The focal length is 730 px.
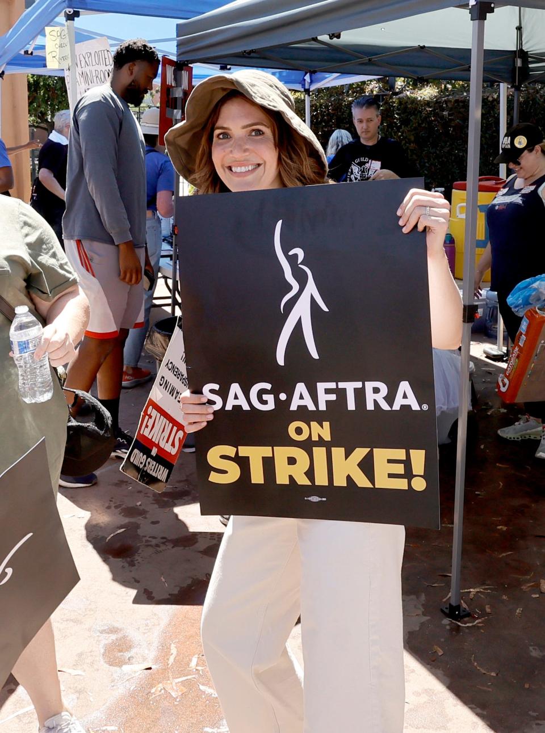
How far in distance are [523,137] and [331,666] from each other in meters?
4.36

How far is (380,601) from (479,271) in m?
4.78

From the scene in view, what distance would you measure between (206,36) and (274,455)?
3008mm

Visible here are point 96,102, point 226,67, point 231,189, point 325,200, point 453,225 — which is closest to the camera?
point 325,200

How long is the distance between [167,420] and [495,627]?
1690 mm

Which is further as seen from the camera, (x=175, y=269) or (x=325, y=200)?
(x=175, y=269)

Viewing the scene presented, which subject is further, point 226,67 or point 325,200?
point 226,67

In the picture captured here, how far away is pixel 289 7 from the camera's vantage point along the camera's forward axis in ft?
10.8

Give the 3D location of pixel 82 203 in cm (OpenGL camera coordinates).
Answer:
(-111, 95, -427)

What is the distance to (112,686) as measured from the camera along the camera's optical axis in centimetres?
256

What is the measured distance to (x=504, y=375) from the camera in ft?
15.6

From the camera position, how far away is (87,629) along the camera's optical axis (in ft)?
9.60

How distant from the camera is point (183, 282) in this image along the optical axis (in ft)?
5.49

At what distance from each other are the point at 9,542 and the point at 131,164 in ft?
10.4

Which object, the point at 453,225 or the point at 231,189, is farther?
the point at 453,225

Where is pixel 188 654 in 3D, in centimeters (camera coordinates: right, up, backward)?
(-31, -108, -274)

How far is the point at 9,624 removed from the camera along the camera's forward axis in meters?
1.55

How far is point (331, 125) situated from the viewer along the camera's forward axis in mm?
16797

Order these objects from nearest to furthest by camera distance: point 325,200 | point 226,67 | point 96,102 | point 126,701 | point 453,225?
1. point 325,200
2. point 126,701
3. point 96,102
4. point 453,225
5. point 226,67

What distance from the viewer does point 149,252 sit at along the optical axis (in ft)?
20.4

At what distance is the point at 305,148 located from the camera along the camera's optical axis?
6.28 feet

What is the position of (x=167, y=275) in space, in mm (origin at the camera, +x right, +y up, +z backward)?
(-1109, 965, -7758)

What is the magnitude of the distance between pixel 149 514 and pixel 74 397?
1.83 meters
